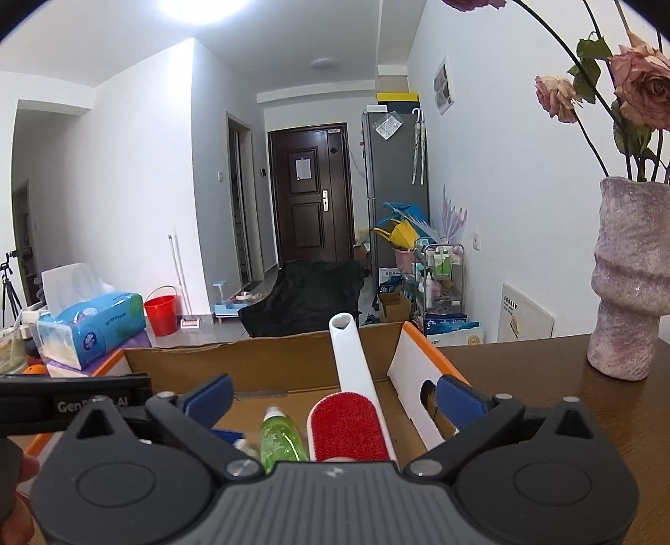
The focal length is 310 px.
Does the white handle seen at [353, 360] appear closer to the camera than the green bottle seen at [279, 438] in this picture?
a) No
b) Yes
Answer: a)
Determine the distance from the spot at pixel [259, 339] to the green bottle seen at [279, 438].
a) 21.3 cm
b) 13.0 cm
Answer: b)
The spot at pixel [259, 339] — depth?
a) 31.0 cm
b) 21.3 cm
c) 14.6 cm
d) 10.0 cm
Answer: a)
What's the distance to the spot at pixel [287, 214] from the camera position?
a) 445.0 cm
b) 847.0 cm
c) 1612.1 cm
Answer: a)
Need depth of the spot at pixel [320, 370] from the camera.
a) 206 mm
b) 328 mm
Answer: b)
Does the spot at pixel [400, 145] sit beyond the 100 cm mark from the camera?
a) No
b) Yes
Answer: b)
